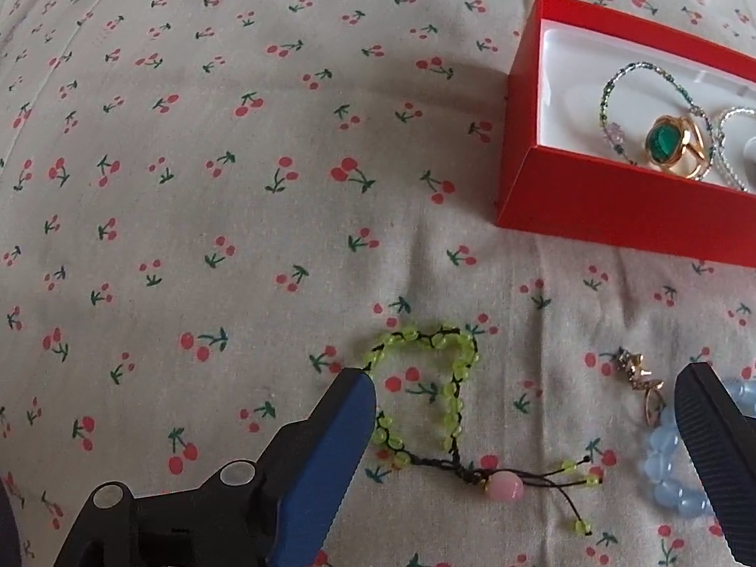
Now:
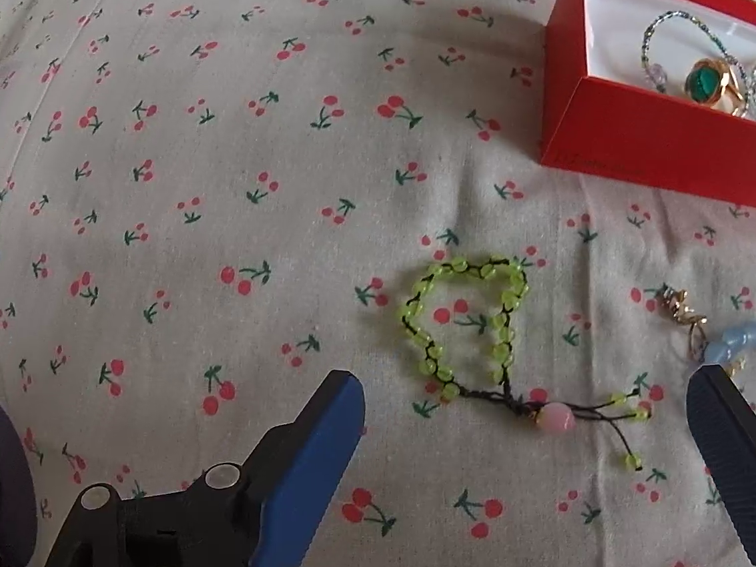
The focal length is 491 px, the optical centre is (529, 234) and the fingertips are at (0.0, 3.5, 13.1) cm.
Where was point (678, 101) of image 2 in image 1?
[632, 167]
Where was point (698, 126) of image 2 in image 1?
[655, 190]
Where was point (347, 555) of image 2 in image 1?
out of view
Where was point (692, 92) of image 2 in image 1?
[652, 151]
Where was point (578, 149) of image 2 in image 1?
[533, 213]
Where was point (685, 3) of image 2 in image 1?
[651, 51]
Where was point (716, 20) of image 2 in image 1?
[683, 68]
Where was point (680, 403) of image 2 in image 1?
[633, 466]
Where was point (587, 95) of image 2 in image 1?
[538, 163]
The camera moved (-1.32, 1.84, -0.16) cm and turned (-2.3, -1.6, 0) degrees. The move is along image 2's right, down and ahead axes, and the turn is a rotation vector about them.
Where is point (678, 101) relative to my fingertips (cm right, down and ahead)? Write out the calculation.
Same point in image 1: (632, 167)
Lens distortion: too large to triangulate
Estimated depth ≈ 16.7 cm
Right of the camera ≈ 5.4 cm
Down from the camera ≈ -4.8 cm
Offset = (right, down, depth) − fingertips = (5.4, -4.8, 16.7) − (0.0, 3.5, 13.1) = (5.4, -8.3, 3.6) cm
Between the fingers? no
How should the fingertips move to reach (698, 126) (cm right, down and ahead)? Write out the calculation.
Same point in image 1: (655, 190)
Lens distortion: too large to triangulate
Estimated depth ≈ 17.8 cm
Right of the camera ≈ 6.5 cm
Down from the camera ≈ -4.2 cm
Offset = (right, down, depth) − fingertips = (6.5, -4.2, 17.8) − (0.0, 3.5, 13.1) = (6.5, -7.7, 4.7) cm
Between the fingers? no
